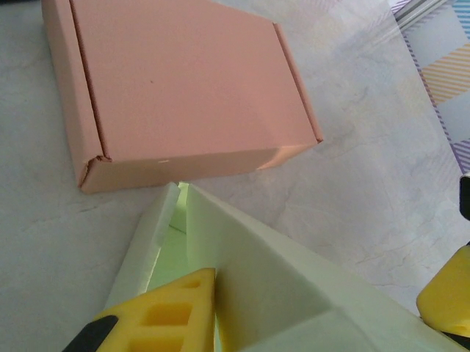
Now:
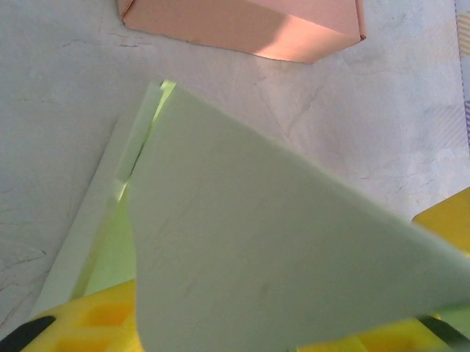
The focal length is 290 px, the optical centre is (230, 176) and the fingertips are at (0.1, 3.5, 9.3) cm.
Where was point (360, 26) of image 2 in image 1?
[315, 132]
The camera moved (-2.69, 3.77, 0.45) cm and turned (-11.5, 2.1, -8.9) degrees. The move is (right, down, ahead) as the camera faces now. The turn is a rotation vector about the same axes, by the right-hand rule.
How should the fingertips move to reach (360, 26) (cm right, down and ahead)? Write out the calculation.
In image 1: (315, 132)
Lens distortion: small
Without the rotation = (315, 132) rotated by (11.5, -2.1, 8.9) degrees = (318, 85)
Parallax in y = 85 - 26 = 59 px
Pixels from centre = 85 - 176 = -91 px
Depth = (focal length · move down - pixels from centre · move ahead) / parallax = (290 · 3.77 - (-91) · 0.45) / 59 = (1093.3 - (-40.95)) / 59 = 1134.25 / 59 = 19.2 cm
Right of the camera ≈ 8.7 cm
Down from the camera ≈ -10.1 cm
From the fingertips = (right, down, depth) - fingertips = (8.7, -10.1, 19.2) - (0.1, 3.5, 9.3) = (8.6, -13.6, 9.9) cm
If I closed now, would that point be between the fingertips? no
